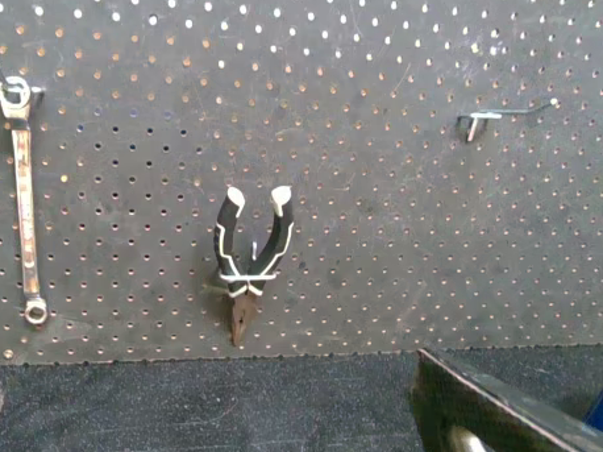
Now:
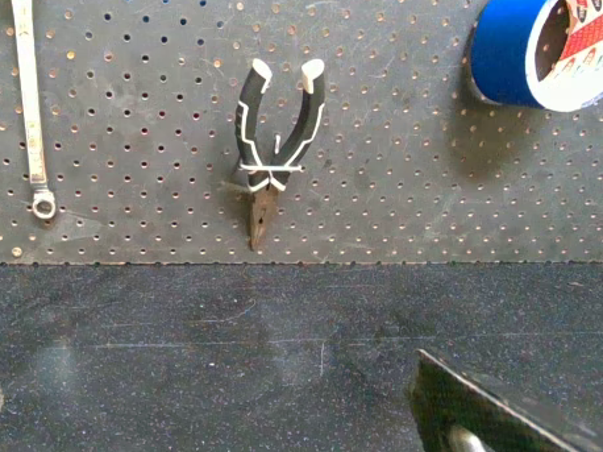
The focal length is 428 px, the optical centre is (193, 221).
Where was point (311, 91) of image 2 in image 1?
[281, 214]
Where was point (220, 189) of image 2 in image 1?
[202, 291]
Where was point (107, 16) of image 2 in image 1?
[97, 145]
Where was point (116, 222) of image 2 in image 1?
[104, 323]
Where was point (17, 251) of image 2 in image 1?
[9, 353]
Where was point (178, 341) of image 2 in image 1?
[163, 447]
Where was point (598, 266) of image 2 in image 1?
[562, 351]
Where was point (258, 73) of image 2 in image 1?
[232, 201]
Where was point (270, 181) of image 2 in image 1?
[248, 288]
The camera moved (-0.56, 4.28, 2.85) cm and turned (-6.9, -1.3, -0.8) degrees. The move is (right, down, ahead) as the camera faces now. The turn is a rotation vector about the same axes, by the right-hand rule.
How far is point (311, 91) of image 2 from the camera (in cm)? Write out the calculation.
Same point in image 1: (281, 214)
Lens distortion: small
With the camera's turn undone = (281, 214) rotated by (6.9, 1.3, 0.8) degrees = (292, 163)
Shift in y = 163 - 91 = 72 px
Pixels from centre = 163 - 221 = -58 px
Depth = (focal length · move down - pixels from centre · move ahead) / shift = (428 · 4.28 - (-58) · 2.85) / 72 = (1831.84 - (-165.3)) / 72 = 1997.14 / 72 = 27.7 cm
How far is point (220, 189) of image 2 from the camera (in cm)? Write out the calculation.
Same point in image 1: (202, 291)
Lens distortion: small
With the camera's turn undone = (202, 291) rotated by (6.9, 1.3, 0.8) degrees = (211, 239)
Shift in y = 239 - 189 = 50 px
Pixels from centre = 239 - 221 = 18 px
Depth = (focal length · move down - pixels from centre · move ahead) / shift = (428 · 4.28 - 18 · 2.85) / 50 = (1831.84 - 51.3) / 50 = 1780.54 / 50 = 35.6 cm
